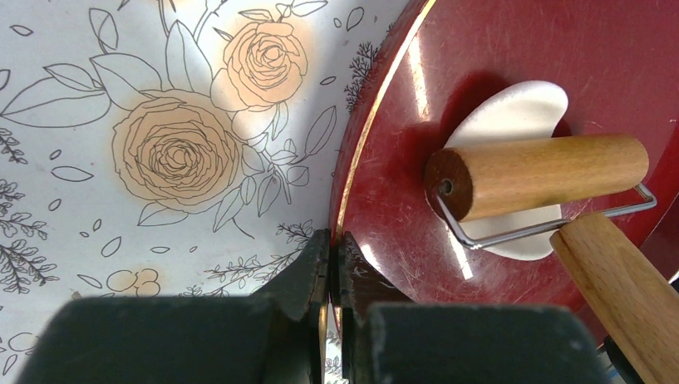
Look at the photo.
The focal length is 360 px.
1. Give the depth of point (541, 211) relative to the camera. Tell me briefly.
Relative to the camera, point (541, 211) sits at a depth of 15.8 cm.
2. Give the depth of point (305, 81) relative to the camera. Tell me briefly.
Relative to the camera, point (305, 81) sits at a depth of 12.3 cm.
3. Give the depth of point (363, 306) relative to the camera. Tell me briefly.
Relative to the camera, point (363, 306) sits at a depth of 7.4 cm.
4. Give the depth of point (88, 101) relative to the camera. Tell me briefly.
Relative to the camera, point (88, 101) sits at a depth of 10.0 cm.
